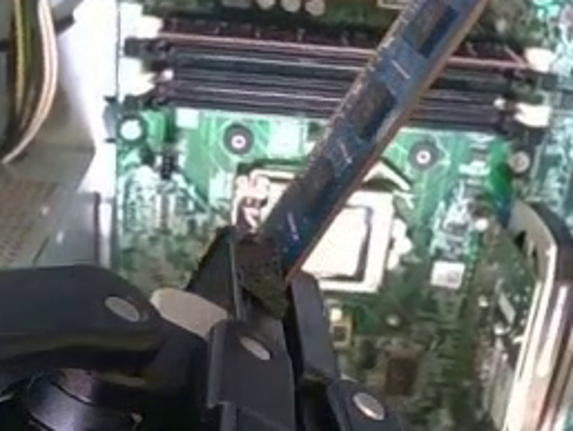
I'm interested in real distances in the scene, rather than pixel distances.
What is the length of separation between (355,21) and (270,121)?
5.1 cm

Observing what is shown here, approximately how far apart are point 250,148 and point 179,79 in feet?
0.132

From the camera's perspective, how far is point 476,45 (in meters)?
0.341

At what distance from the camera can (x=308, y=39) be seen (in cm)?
33.0

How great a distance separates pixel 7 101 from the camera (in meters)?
0.345

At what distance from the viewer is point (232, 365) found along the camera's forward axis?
0.119 metres

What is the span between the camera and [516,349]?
325 millimetres

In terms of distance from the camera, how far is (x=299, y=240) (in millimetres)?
158

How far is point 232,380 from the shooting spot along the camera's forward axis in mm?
116

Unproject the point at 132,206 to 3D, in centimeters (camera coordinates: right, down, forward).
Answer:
(-6.5, -0.3, 37.1)

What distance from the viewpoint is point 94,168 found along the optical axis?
0.372m

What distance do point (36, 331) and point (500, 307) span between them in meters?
0.272

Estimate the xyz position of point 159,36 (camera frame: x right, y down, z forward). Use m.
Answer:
(-0.047, -0.064, 0.329)

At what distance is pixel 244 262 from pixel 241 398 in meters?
0.043

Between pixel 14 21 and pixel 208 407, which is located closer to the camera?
pixel 208 407

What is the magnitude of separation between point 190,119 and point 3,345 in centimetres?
27.1

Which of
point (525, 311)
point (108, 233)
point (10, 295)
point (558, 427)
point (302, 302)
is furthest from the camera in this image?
point (558, 427)

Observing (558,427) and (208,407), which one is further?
(558,427)

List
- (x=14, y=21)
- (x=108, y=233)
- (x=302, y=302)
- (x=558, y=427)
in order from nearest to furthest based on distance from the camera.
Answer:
(x=302, y=302) < (x=14, y=21) < (x=108, y=233) < (x=558, y=427)

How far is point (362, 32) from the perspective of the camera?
34.3cm

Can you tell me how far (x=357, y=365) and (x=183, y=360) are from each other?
11.55 inches

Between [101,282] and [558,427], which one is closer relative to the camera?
[101,282]

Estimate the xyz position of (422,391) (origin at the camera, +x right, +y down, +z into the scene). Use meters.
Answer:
(0.063, 0.082, 0.410)
